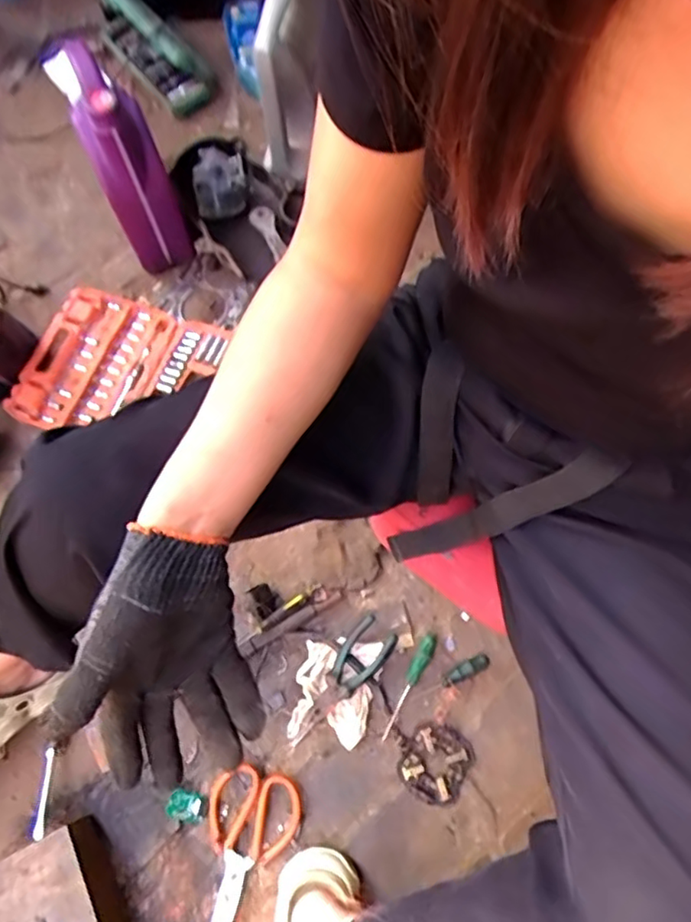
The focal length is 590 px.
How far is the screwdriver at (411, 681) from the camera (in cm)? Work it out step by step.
Edge pixels: (431, 632), (385, 740)
Actual size across the view ~ 15.2 cm
Apparent size = sqrt((431 - 385)**2 + (740 - 632)**2) = 117 px
Distance from the camera = focal length * actual size / apparent size = 590 * 15.2 / 117 = 76.6 cm
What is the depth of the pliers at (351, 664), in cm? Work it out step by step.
Edge pixels: (370, 613), (324, 715)
Actual size across the view ~ 14.5 cm
Apparent size = sqrt((370 - 324)**2 + (715 - 613)**2) = 112 px
Distance from the camera = focal length * actual size / apparent size = 590 * 14.5 / 112 = 76.4 cm
